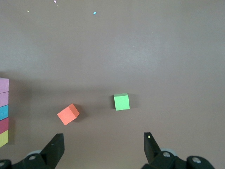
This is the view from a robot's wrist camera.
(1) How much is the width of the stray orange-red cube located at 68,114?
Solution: around 7.9 centimetres
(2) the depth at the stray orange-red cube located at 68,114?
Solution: around 57.9 centimetres
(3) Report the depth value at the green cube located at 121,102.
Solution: around 56.4 centimetres
